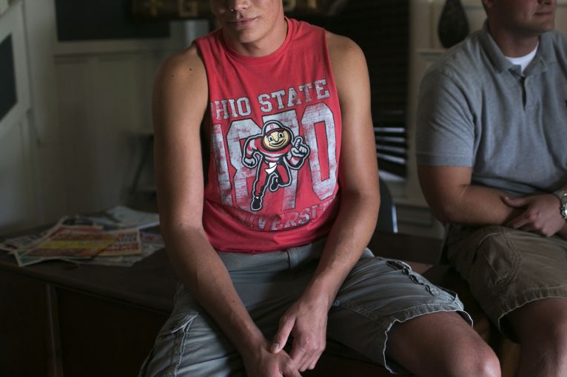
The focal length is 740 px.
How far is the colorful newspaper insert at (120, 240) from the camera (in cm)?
234.0
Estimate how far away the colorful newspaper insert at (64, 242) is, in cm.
235.0
